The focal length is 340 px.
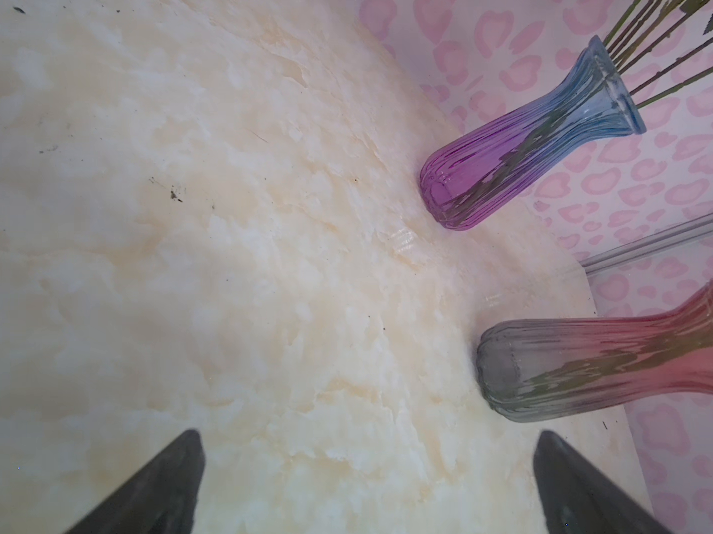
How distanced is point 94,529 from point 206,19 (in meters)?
0.350

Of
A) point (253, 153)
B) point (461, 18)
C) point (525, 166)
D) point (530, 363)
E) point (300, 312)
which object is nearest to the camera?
point (300, 312)

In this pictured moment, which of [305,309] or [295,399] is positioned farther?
[305,309]

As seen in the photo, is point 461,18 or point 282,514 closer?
point 282,514

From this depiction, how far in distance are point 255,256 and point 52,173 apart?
0.116 metres

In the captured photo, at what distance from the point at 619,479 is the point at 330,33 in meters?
0.770

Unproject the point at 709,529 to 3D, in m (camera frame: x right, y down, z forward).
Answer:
(0.610, 0.422, 0.573)

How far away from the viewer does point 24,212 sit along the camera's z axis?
0.171 m

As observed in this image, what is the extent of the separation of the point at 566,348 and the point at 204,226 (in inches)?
12.60

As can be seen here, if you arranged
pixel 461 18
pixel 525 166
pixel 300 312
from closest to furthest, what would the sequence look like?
pixel 300 312, pixel 525 166, pixel 461 18

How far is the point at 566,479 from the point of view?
0.261 ft

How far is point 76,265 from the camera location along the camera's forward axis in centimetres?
17.7

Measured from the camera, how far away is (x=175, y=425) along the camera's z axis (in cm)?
18.2

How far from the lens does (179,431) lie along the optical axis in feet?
0.596

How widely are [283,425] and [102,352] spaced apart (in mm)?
108

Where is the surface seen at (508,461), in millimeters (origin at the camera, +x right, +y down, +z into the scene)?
(165, 196, 364)

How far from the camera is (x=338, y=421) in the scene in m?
0.245

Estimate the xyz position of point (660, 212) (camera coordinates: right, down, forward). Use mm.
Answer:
(691, -116, 740)

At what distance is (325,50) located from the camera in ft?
1.333

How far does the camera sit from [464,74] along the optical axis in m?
0.573

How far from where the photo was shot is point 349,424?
0.250 meters

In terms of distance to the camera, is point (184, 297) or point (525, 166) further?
point (525, 166)

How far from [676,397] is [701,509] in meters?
0.180
